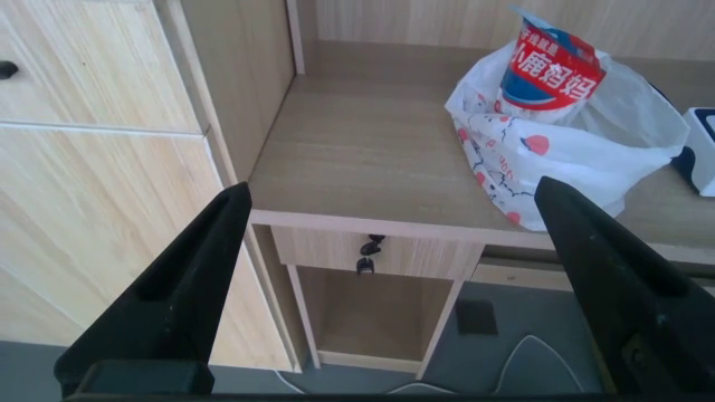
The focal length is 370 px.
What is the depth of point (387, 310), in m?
0.959
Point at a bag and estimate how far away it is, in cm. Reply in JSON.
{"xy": [520, 160], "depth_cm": 40.2}
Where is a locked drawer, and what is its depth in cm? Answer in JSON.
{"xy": [324, 249], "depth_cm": 51.7}
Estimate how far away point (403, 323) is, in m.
0.943
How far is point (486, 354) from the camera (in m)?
1.038
